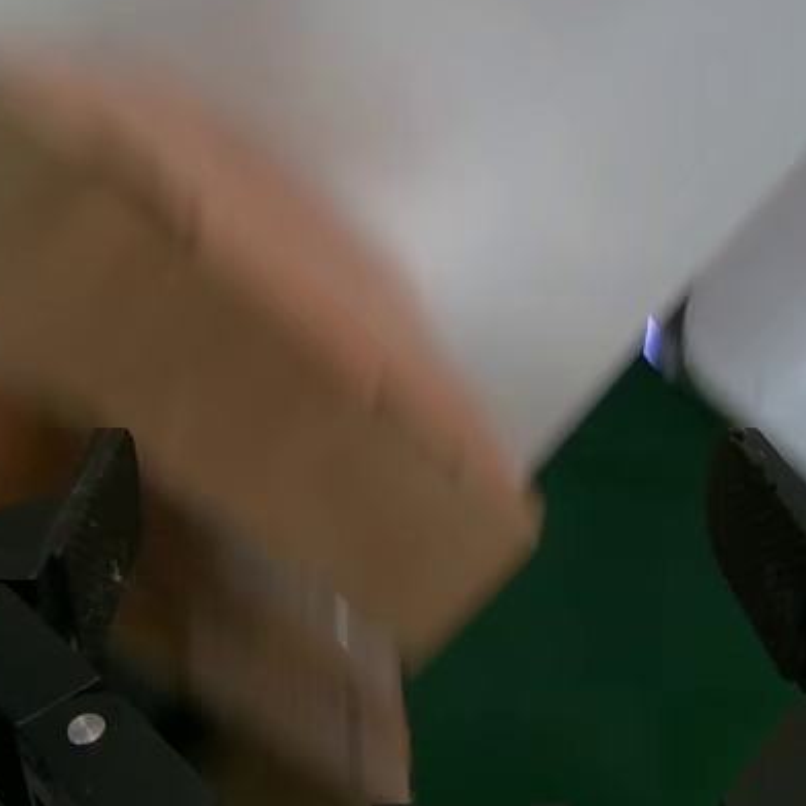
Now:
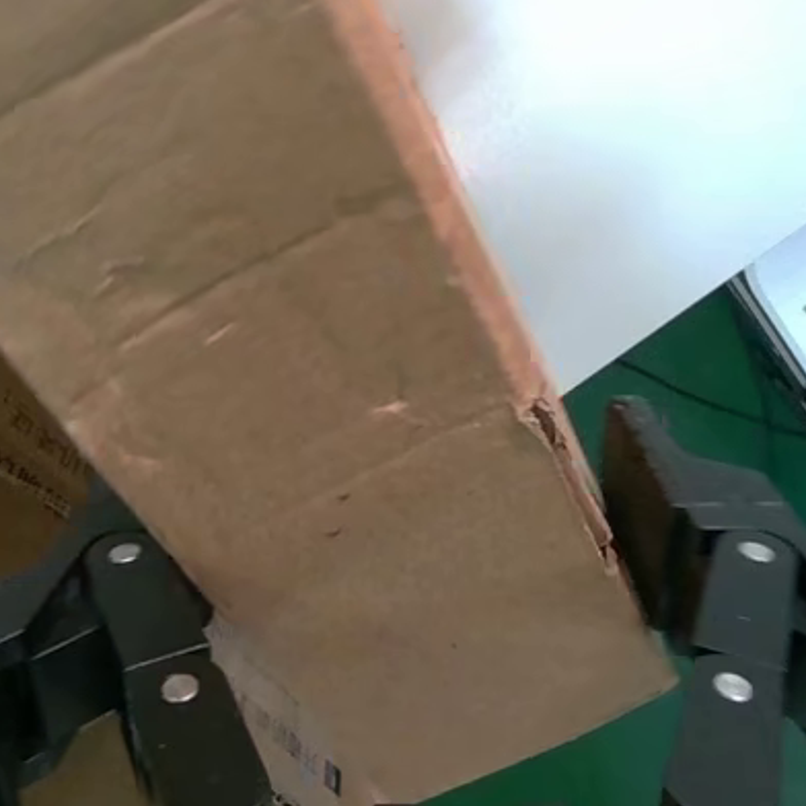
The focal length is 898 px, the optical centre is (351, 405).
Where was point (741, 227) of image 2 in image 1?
[618, 316]
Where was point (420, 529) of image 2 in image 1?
[311, 505]
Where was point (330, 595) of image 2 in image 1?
[272, 555]
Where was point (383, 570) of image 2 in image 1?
[297, 534]
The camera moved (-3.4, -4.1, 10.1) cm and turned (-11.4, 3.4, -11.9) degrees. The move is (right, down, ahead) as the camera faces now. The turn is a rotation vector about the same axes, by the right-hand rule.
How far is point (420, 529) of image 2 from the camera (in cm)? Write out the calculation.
Same point in image 1: (311, 505)
Lens distortion: small
Corrected for the turn = (311, 505) rotated by (11.4, -3.4, 11.9) degrees = (256, 311)
Shift in y = 311 - 529 = -218 px
Pixels from centre = 311 - 405 = -94 px
Depth = (focal length * move down - pixels from centre * move ahead) / shift = (898 * (-4.1) - (-94) * 10.1) / (-218) = (-3681.8 - (-949.4)) / (-218) = -2732.4 / (-218) = 12.5 cm
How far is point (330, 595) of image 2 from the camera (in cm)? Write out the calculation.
Same point in image 1: (272, 555)
Lens distortion: small
Corrected for the turn = (272, 555) rotated by (11.4, -3.4, 11.9) degrees = (209, 352)
Shift in y = 352 - 595 = -243 px
Pixels from centre = 352 - 405 = -53 px
Depth = (focal length * move down - pixels from centre * move ahead) / shift = (898 * (-4.1) - (-53) * 10.1) / (-243) = (-3681.8 - (-535.3)) / (-243) = -3146.5 / (-243) = 12.9 cm
